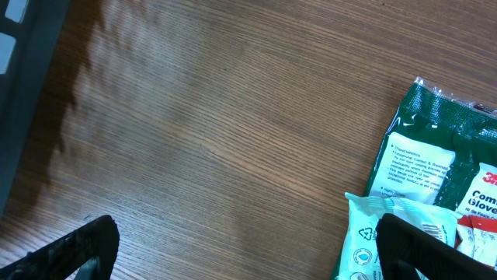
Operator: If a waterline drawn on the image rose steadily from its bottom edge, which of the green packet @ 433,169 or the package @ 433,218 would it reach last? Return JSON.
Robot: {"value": "the green packet"}
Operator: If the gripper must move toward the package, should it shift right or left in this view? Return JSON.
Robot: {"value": "right"}
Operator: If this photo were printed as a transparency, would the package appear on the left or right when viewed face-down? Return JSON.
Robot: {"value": "left"}
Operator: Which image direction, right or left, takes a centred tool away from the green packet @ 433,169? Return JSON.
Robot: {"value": "left"}
